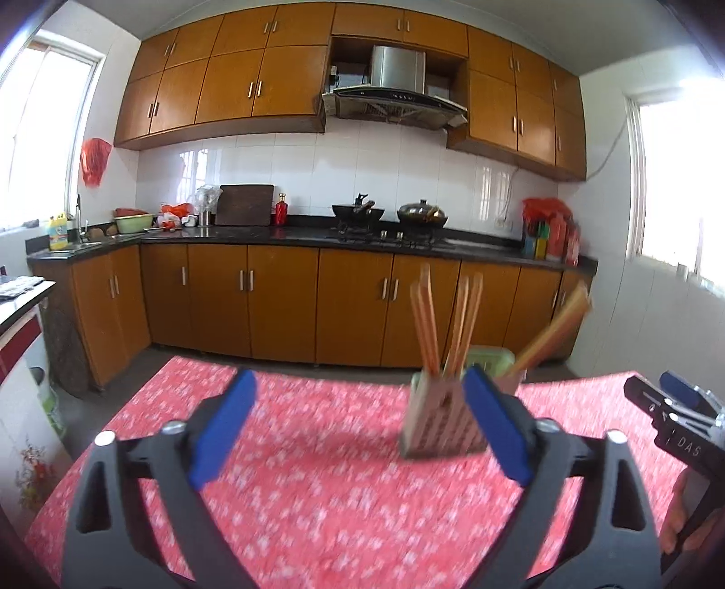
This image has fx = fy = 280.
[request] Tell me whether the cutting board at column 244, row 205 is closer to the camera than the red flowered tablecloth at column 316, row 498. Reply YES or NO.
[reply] NO
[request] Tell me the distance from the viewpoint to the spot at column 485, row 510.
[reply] I'd estimate 23.3 cm.
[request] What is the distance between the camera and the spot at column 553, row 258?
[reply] Around 169.8 cm.
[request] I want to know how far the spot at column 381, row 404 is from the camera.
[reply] I'd say 43.6 cm.
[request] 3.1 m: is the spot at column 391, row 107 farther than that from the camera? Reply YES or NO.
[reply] NO
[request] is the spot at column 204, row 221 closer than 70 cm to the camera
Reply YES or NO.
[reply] NO
